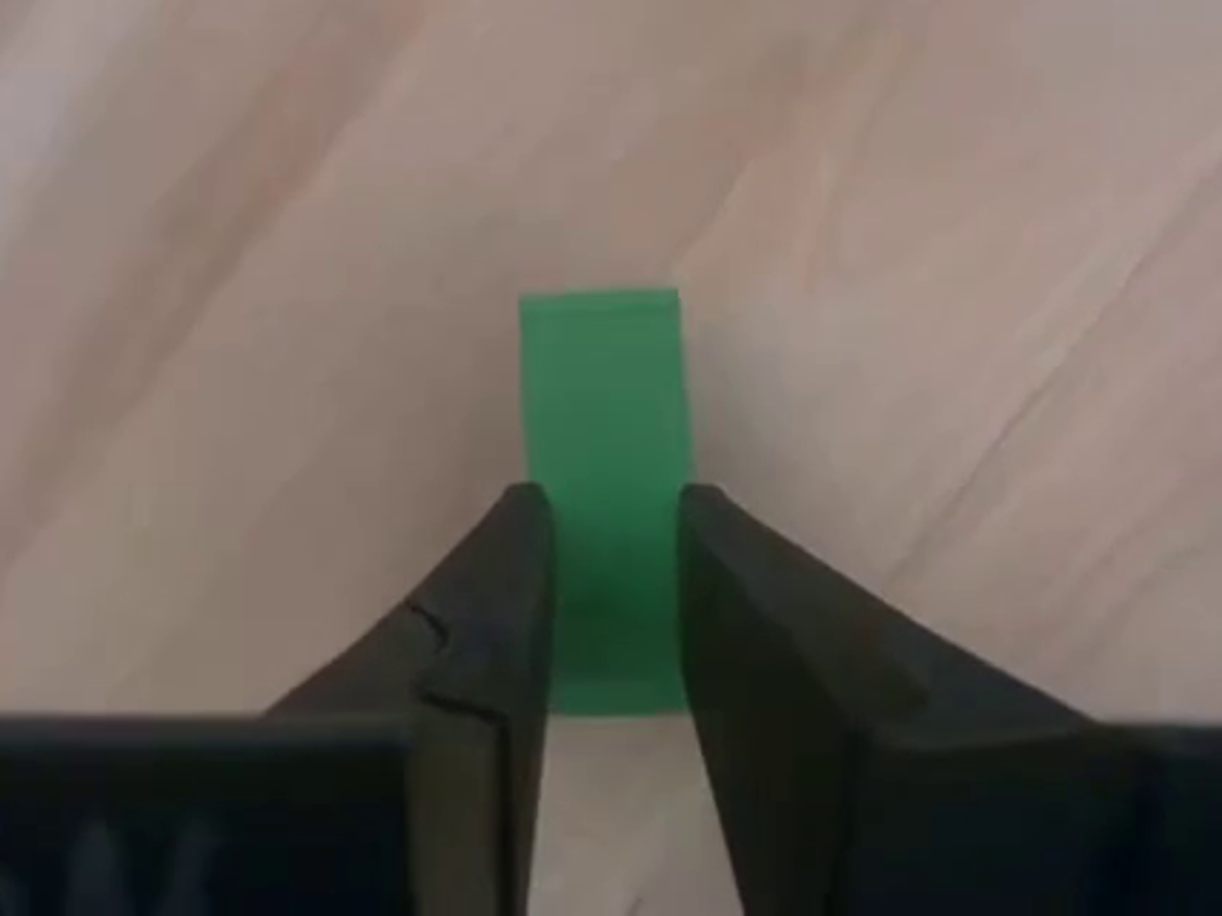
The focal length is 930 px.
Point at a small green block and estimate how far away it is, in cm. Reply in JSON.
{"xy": [602, 402], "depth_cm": 11.0}
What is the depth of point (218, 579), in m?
0.13
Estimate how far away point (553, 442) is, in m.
0.11
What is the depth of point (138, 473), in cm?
12.8
